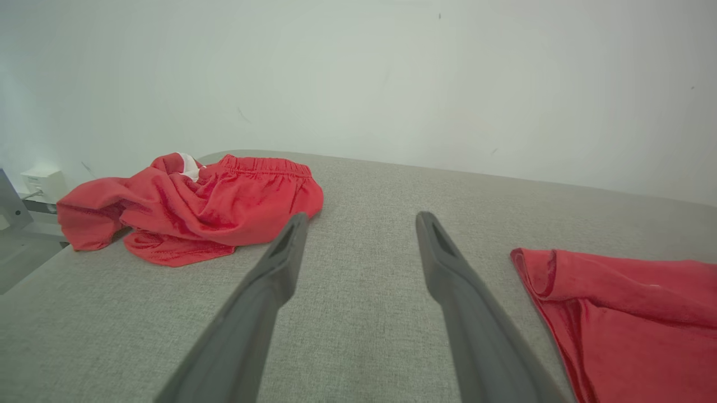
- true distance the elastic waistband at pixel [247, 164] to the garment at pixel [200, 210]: 6 cm.
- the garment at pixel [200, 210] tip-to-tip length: 25 cm.
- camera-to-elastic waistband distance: 27 cm.
